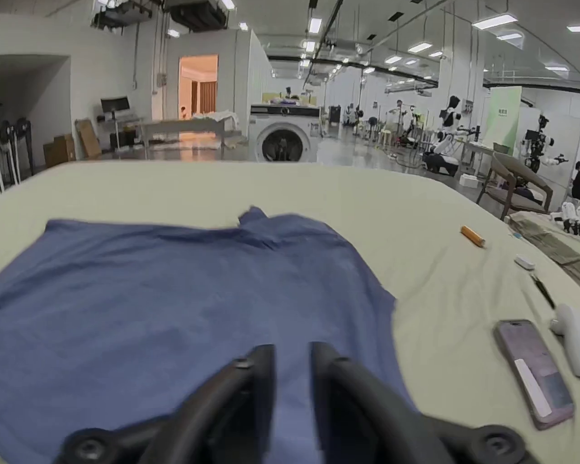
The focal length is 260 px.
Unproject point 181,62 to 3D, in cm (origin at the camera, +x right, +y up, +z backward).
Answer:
(-309.1, 479.9, -585.4)

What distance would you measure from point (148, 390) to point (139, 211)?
0.462 m

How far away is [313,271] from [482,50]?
27.662 feet

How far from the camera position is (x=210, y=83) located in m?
6.513

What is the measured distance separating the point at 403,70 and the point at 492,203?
6.369 meters

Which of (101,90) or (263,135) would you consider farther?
(101,90)

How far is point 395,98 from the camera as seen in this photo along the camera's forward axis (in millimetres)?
7072

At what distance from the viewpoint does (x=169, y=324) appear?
0.269 meters

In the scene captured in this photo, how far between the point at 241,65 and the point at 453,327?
24.209ft

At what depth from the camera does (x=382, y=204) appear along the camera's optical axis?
66.7cm

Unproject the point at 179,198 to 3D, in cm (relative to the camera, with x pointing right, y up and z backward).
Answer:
(-28.8, 8.6, -62.6)

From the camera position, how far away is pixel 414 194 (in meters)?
0.804

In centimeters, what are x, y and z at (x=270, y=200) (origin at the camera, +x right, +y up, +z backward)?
(-5.0, 7.9, -63.9)

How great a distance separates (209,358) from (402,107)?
28.108 feet

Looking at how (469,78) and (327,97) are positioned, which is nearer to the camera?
(469,78)

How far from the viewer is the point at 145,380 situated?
0.655 feet

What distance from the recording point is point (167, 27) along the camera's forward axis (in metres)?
5.008

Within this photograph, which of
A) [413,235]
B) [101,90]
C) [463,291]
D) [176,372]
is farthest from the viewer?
[101,90]

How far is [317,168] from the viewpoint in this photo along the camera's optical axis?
1015mm

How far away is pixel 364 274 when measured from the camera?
0.365 meters

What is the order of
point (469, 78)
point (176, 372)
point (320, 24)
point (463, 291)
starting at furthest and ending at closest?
point (320, 24) → point (469, 78) → point (463, 291) → point (176, 372)

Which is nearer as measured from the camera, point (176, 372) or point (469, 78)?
point (176, 372)

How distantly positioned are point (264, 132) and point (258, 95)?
6185 mm
